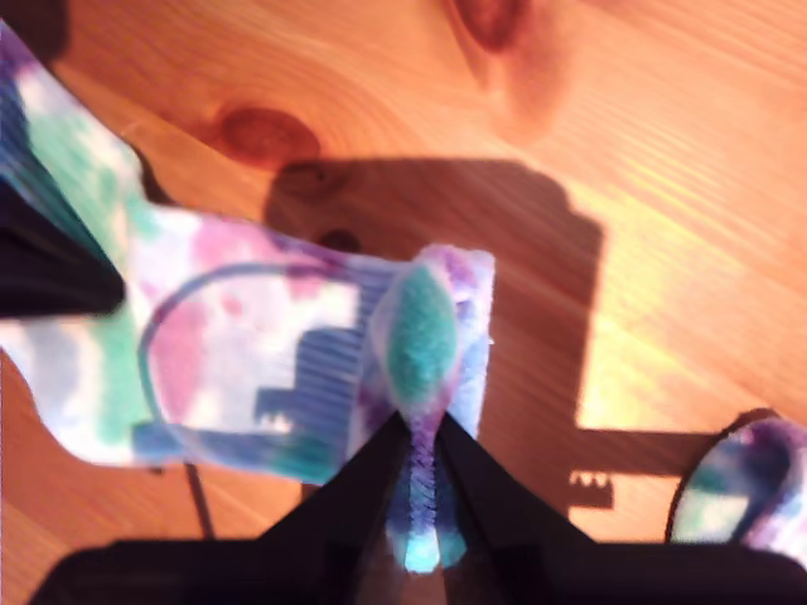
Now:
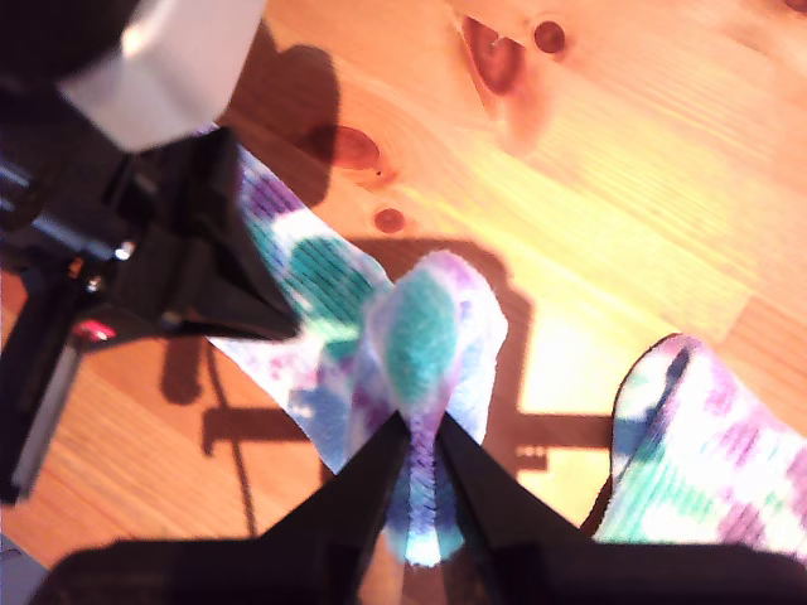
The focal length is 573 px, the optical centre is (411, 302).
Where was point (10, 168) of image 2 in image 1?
out of view
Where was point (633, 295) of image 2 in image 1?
[698, 352]
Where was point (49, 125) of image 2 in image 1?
out of view
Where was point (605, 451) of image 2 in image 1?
hidden
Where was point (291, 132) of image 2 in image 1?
[195, 121]
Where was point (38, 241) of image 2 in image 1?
out of view
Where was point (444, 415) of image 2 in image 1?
moved
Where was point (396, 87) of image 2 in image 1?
[341, 47]
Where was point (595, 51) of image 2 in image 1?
out of view
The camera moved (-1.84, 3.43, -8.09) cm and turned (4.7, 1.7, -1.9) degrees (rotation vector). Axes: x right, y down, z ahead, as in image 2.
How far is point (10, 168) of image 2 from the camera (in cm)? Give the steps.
Same point in image 1: out of view, so can't triangulate
Estimated depth: about 13.4 cm
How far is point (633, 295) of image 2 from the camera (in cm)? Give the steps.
Same point in image 1: (698, 352)
Lens distortion: small
With the camera's turn undone = (698, 352) rotated by (-4.7, -1.7, 1.9) degrees = (678, 408)
Disparity in y = 408 - 295 = 113 px
Pixels from centre = 408 - 302 = 106 px
Depth = (focal length * move down - pixels from centre * move ahead) / disparity = (573 * 3.43 - 106 * (-8.09)) / 113 = (1965.39 - (-857.54)) / 113 = 2822.93 / 113 = 25.0 cm
